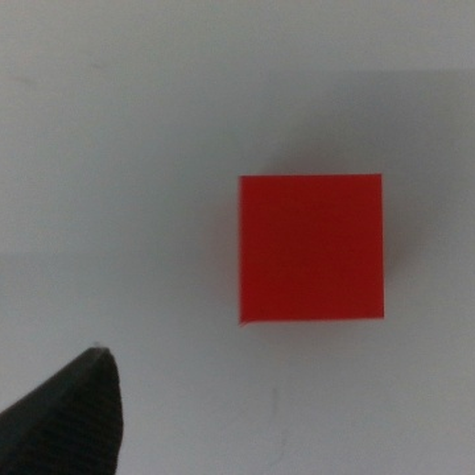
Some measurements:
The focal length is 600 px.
With respect to the gripper tips, the lateral displacement of the red cube is 8 millimetres to the right.
Projected onto the approach axis, the distance from the fingertips to the red cube comes to 99 millimetres.
Relative to where the jaws point in the wrist view, the red cube is 5 millimetres up.
